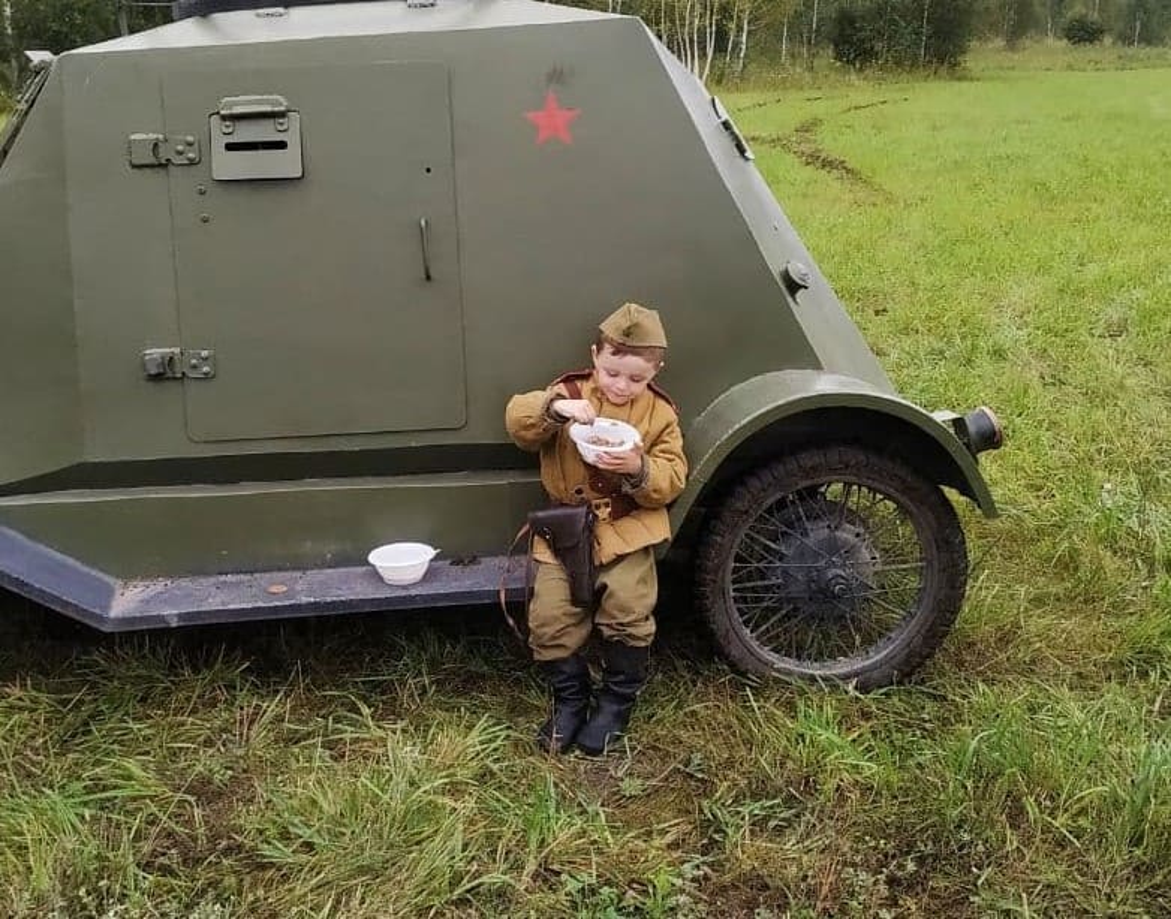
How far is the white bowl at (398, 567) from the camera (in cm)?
342.2
